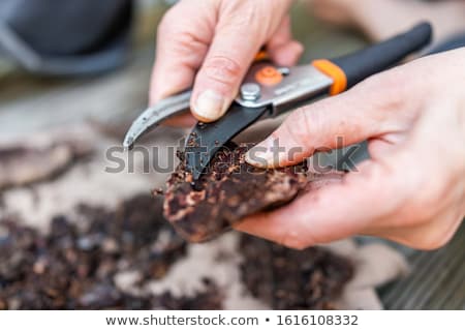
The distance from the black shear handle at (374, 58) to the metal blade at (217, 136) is 0.12 meters.
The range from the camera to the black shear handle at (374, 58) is 0.48 meters.
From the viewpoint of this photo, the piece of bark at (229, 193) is 0.40 meters away.
